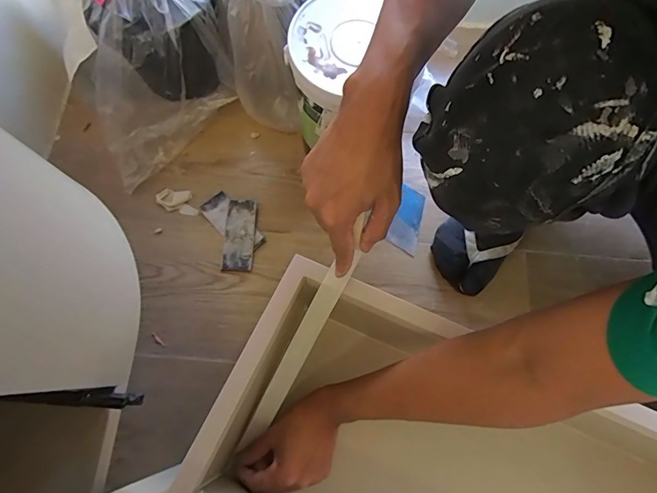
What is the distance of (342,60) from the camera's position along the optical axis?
479mm

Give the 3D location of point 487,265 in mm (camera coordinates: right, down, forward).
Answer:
(234, 28, 571)

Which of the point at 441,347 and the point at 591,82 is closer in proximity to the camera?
the point at 591,82

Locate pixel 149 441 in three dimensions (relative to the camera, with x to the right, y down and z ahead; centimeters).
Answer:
(-23.7, 25.8, 53.0)

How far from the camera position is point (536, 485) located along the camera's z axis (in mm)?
553

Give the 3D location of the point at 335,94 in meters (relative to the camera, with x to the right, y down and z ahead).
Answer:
(0.009, -0.180, 0.464)

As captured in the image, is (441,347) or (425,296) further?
(425,296)

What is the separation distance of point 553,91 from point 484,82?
0.126 ft

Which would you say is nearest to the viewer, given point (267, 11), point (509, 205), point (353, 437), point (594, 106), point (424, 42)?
point (594, 106)

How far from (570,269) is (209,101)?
0.636 metres

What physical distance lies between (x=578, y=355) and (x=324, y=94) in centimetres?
37.3

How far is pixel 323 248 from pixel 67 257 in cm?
35.1

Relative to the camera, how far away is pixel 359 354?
1.803 ft

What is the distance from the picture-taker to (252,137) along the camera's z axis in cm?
68.9

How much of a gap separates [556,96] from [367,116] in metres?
0.151

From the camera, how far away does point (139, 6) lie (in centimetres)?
51.2

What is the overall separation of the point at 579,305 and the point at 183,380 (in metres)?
0.506

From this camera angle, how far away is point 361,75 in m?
0.326

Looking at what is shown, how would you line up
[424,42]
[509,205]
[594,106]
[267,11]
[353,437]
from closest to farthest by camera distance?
[594,106] < [509,205] < [424,42] < [267,11] < [353,437]

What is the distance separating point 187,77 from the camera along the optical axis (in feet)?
2.007

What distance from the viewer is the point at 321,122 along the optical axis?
1.725 ft

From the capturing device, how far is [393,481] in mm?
562

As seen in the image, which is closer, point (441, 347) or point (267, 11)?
point (441, 347)
